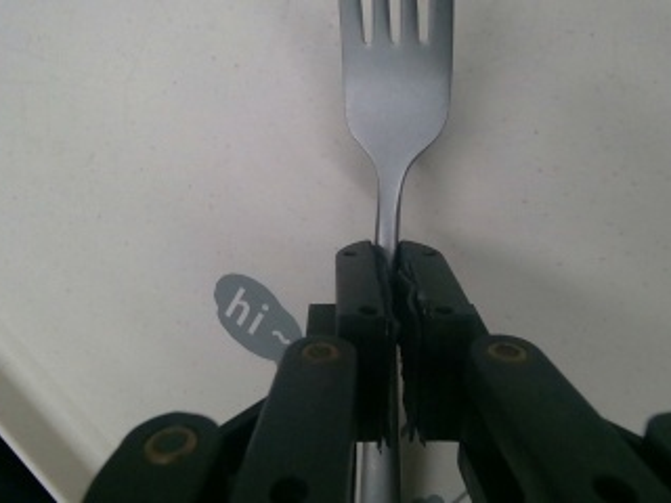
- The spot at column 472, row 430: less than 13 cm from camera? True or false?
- True
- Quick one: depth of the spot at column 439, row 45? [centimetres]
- About 8.9 cm
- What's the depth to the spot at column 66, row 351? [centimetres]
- About 15.5 cm
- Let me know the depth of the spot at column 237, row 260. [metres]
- About 0.136 m
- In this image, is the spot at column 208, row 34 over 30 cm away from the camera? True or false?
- False
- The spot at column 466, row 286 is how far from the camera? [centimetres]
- About 11.8 cm
